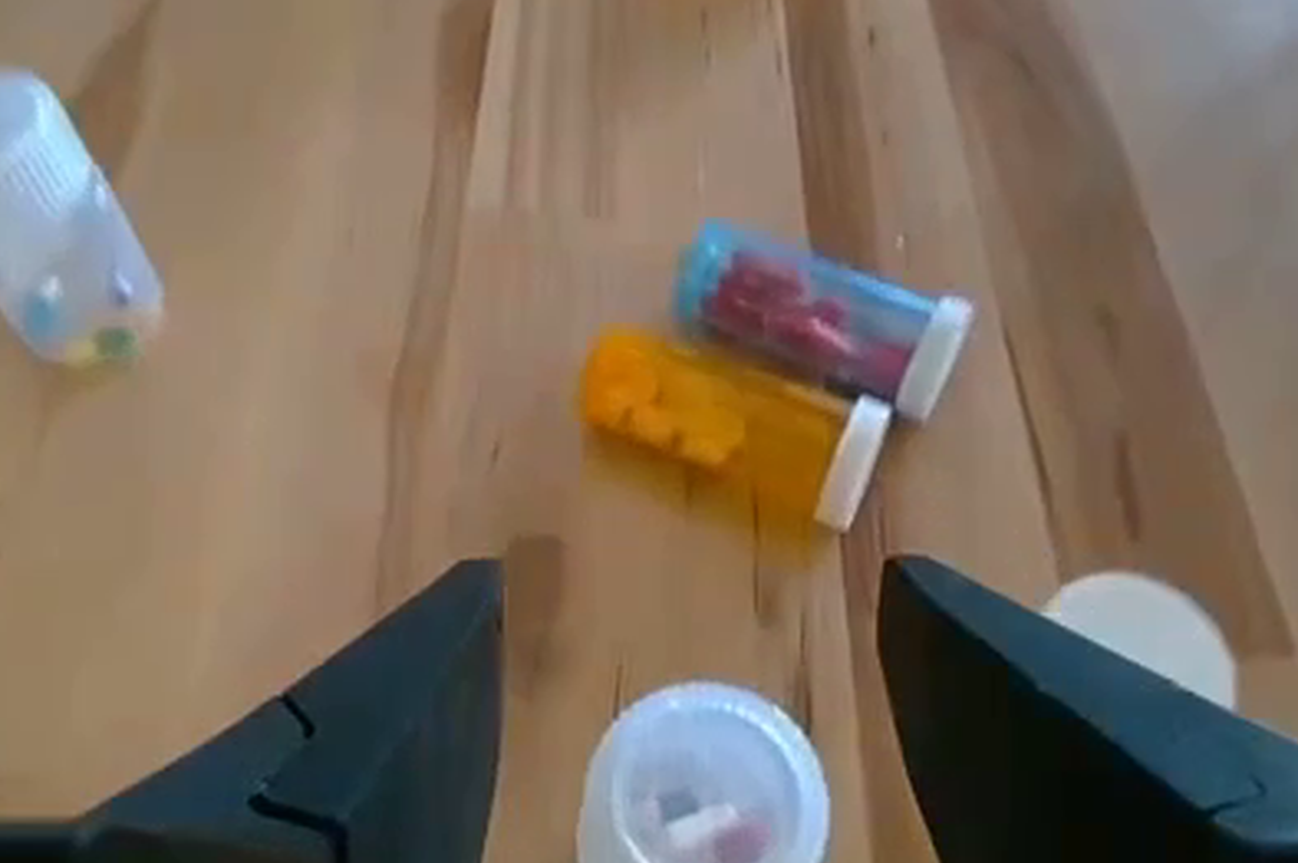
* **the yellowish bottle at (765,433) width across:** 2.4 centimetres
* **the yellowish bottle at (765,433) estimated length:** 6.3 centimetres
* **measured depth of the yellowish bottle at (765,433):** 21.7 centimetres
